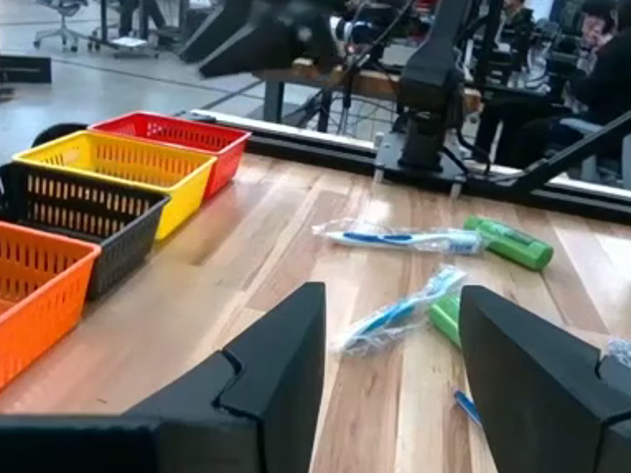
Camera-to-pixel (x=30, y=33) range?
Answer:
Around 435.4 centimeters
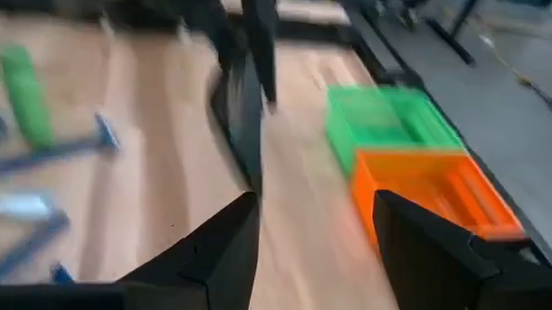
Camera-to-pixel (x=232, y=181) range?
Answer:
Around 39.0 centimeters
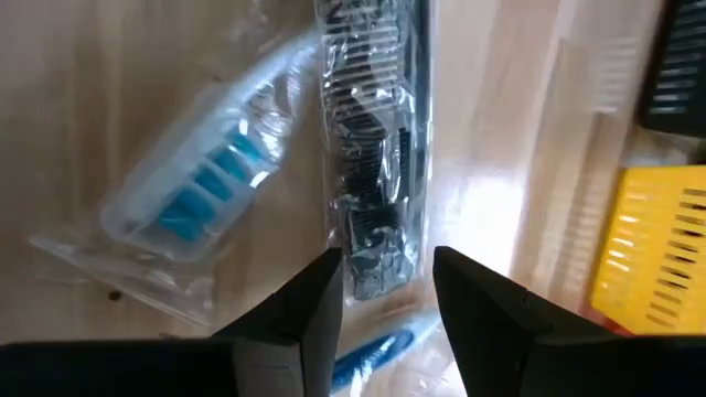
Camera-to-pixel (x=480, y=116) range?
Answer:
Around 13.9 centimeters
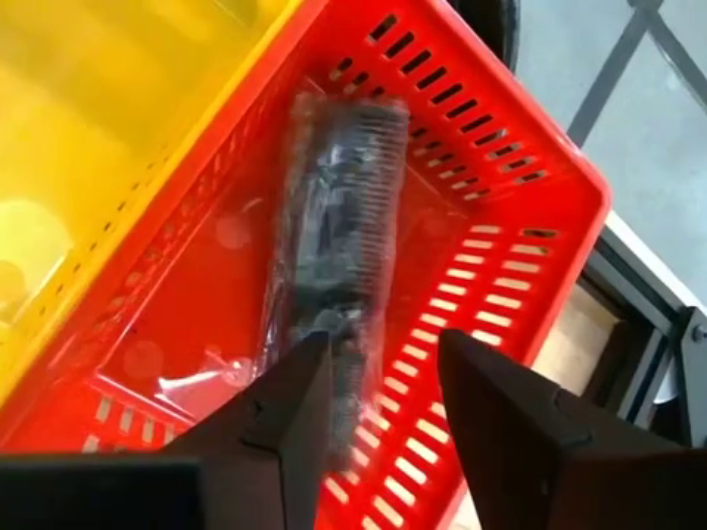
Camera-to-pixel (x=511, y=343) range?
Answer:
Around 15.2 centimeters
